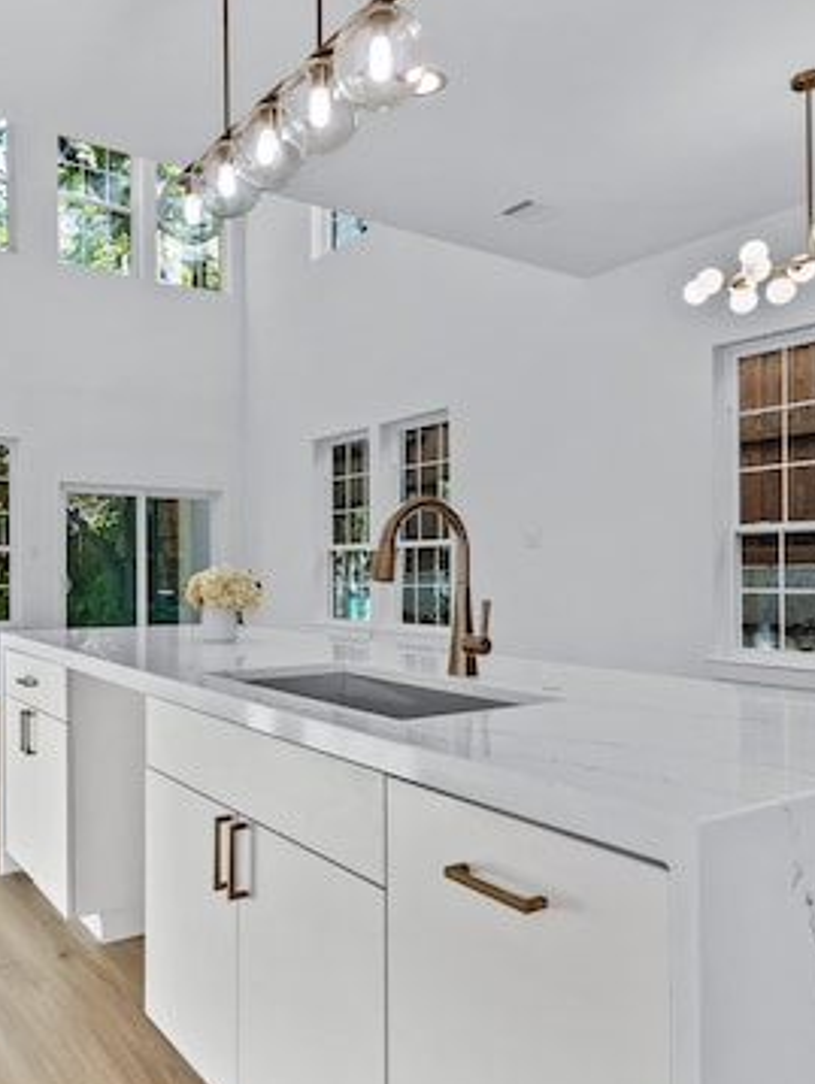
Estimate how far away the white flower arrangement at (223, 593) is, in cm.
258.6
